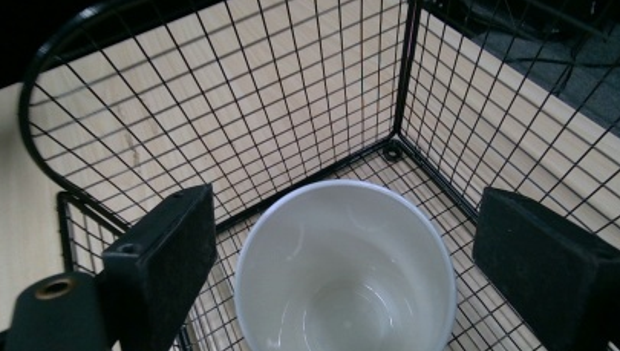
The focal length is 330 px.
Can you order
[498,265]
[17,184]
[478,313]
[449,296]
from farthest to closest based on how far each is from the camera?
1. [17,184]
2. [478,313]
3. [449,296]
4. [498,265]

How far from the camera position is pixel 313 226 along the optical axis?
145 mm

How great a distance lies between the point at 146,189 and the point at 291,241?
0.606 ft

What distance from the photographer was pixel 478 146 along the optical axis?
0.846ft

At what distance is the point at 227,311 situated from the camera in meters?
0.214

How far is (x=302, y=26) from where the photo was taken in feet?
1.223

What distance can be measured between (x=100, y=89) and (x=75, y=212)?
0.493 feet

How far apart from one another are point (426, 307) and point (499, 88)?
0.239 meters

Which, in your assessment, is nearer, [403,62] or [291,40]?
[403,62]

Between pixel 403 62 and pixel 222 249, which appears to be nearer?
pixel 403 62

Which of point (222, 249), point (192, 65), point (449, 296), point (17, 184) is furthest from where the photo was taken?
point (192, 65)

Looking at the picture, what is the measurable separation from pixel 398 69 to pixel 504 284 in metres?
0.280

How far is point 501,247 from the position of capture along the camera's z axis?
71 millimetres

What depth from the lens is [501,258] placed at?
0.234 feet

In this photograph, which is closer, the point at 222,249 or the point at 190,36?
the point at 222,249

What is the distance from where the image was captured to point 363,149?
26.6 centimetres

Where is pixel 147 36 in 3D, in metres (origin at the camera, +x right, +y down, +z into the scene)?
(-0.194, -0.167, 0.398)

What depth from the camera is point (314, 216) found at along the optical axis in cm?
14.0

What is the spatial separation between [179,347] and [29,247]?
0.157 m

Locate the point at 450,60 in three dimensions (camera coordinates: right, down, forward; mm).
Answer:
(134, -109, 315)

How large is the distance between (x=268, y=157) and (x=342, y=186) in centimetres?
16.1

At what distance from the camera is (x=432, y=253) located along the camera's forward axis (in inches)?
4.59

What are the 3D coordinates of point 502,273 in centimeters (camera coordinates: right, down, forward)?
(4.1, 2.1, 7.0)
